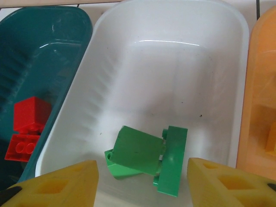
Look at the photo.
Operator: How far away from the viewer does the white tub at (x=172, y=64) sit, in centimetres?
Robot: 23.1 centimetres from the camera.
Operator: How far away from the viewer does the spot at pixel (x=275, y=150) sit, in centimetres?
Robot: 15.9 centimetres from the camera.
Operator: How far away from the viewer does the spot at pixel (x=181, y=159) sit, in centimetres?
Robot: 16.0 centimetres from the camera.
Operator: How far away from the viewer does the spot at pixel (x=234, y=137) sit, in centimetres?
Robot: 12.7 centimetres from the camera.
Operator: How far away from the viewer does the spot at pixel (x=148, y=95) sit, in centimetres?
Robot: 22.4 centimetres from the camera.
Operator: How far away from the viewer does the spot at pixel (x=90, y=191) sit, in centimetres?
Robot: 8.0 centimetres from the camera.
